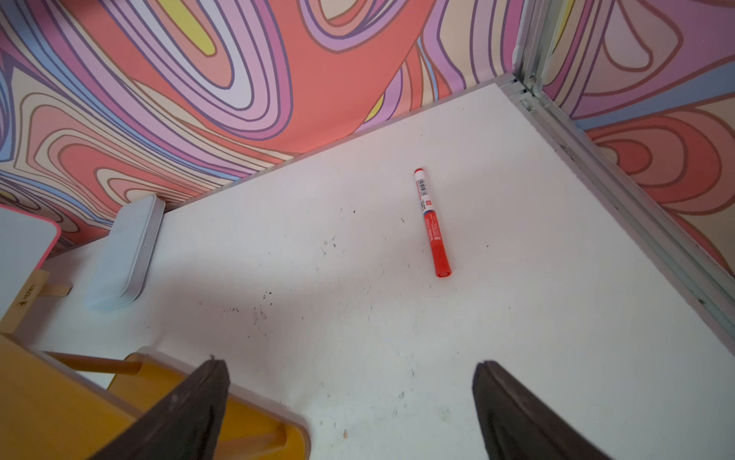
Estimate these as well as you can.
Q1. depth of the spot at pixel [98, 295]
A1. approximately 40.5 cm

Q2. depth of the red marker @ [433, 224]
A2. approximately 31.0 cm

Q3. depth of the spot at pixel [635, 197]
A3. approximately 28.5 cm

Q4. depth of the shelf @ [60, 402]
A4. approximately 17.8 cm

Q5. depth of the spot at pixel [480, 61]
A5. approximately 41.4 cm

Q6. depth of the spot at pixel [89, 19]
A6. approximately 32.1 cm

